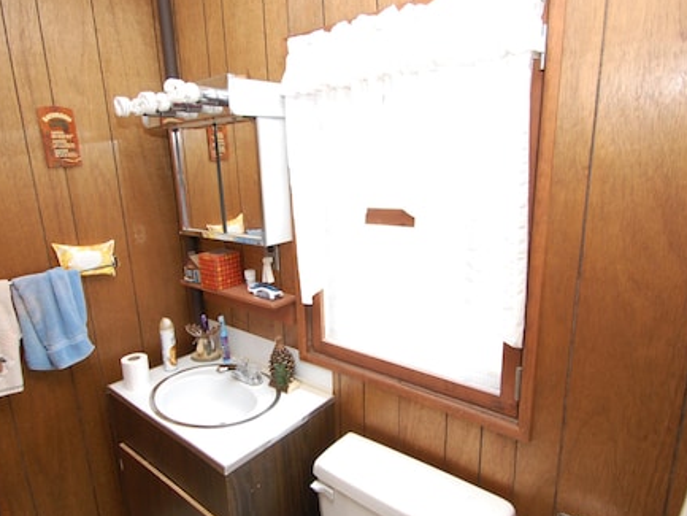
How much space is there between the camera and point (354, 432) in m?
1.47

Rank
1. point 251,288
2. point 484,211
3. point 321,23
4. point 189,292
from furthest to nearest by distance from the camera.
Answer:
point 189,292 > point 251,288 > point 321,23 > point 484,211

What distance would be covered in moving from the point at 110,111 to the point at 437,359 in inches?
58.3

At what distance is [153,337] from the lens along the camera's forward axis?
183cm

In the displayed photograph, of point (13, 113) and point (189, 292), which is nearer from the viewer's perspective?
point (13, 113)

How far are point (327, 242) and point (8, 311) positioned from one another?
109 centimetres

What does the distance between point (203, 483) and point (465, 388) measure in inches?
32.1

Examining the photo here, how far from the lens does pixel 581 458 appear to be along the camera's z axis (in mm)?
1023

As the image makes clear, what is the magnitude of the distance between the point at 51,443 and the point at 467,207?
172cm

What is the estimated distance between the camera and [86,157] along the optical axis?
5.14 feet

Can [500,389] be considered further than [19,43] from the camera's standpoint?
No

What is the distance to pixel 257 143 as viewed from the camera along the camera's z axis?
140 centimetres

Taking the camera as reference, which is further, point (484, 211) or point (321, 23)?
point (321, 23)

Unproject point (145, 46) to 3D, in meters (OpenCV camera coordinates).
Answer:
(-0.79, -0.83, 1.70)

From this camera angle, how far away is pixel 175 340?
6.13 feet

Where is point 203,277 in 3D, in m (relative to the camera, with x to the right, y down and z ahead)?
(-0.56, 0.08, 1.68)

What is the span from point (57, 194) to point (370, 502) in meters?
1.46

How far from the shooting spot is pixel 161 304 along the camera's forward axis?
184cm

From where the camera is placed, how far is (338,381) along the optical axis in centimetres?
148

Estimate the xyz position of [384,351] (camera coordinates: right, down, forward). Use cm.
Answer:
(13, 30, 135)

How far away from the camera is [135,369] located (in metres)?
1.56

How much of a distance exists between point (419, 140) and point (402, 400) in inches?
30.4

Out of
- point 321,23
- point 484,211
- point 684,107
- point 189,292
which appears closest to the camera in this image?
point 684,107
